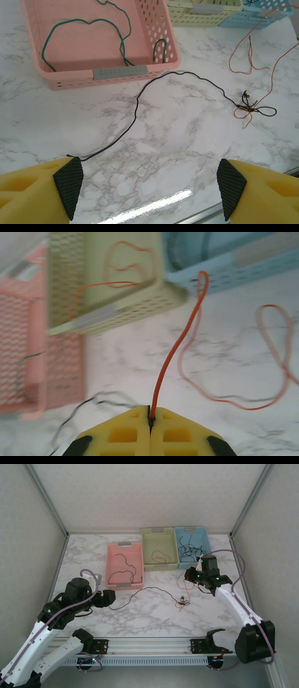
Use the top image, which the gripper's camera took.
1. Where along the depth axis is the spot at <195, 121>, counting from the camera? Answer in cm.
Estimated at 38 centimetres.
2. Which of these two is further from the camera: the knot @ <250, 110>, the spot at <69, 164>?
That would be the knot @ <250, 110>.
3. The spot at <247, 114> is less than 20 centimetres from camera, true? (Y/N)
N.
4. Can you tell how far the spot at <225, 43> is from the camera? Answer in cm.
It's about 48 centimetres away.
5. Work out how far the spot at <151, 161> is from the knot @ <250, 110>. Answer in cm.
Somewhere around 29 centimetres.
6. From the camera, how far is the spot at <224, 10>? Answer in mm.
Close to 373 millimetres.
